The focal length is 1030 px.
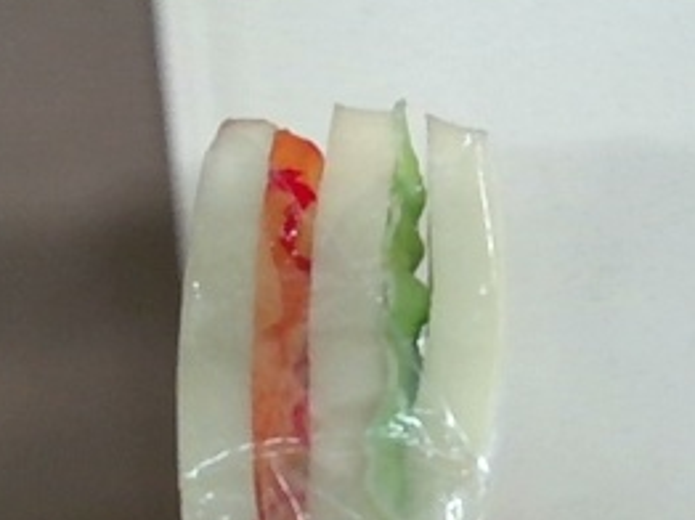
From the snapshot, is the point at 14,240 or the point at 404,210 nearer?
the point at 404,210

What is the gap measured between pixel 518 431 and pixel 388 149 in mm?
149

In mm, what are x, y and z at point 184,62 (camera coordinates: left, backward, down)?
(38, -261, -47)

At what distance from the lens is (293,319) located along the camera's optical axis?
0.14 meters

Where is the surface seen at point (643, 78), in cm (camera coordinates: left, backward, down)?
(-7.5, -25.8, -4.6)

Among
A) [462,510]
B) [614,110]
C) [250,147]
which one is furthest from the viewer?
[614,110]

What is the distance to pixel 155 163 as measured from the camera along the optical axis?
267mm

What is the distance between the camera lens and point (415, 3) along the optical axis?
0.26 metres

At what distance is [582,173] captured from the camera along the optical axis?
0.26 meters

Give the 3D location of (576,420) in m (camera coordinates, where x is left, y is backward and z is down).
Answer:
(-0.063, -0.274, 0.044)

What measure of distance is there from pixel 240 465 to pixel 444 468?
0.083ft

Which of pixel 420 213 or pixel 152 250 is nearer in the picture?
pixel 420 213

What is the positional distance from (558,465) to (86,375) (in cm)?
12.8

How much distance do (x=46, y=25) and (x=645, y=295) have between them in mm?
164

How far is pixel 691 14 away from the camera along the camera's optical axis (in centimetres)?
25.6

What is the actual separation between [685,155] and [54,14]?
6.27 inches

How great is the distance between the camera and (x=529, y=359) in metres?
0.27

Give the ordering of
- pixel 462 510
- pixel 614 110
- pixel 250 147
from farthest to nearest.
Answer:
pixel 614 110, pixel 250 147, pixel 462 510

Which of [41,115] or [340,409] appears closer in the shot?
[340,409]

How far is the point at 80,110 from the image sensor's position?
0.872 ft

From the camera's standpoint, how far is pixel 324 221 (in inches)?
5.54

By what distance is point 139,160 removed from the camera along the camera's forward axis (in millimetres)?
267
